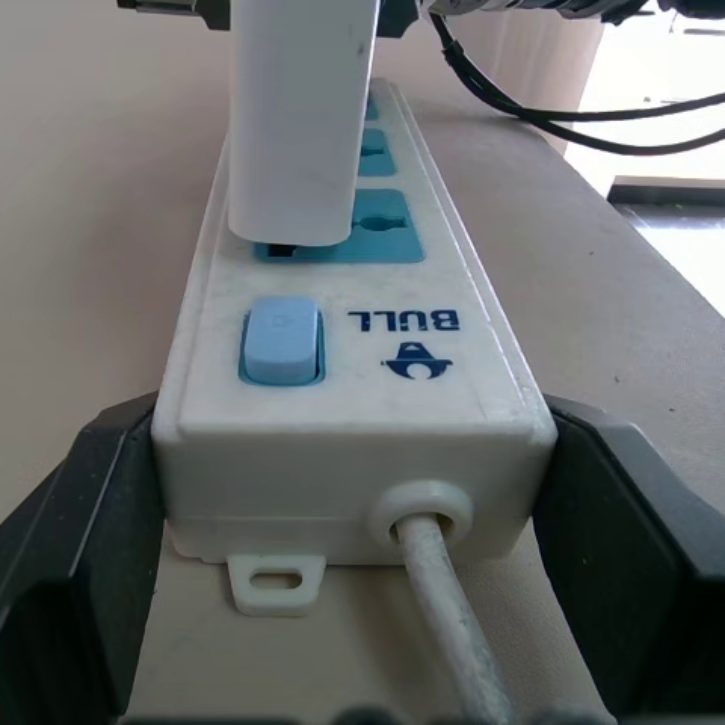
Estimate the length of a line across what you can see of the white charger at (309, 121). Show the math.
True span ≈ 2.1 cm
Edges: (230, 120), (363, 123)
Span in pixels = √((363 − 230)² + (123 − 120)²) = 133 px
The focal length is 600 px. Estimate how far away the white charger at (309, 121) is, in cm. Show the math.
Depth = focal length × true span / span in pixels = 600 × 2.1 / 133 = 9.5 cm
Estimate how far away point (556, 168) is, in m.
0.255
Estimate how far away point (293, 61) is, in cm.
8.2
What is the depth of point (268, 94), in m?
0.086
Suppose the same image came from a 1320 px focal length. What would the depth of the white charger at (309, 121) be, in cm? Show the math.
Depth = focal length × true span / span in pixels = 1320 × 2.1 / 133 = 20.8 cm
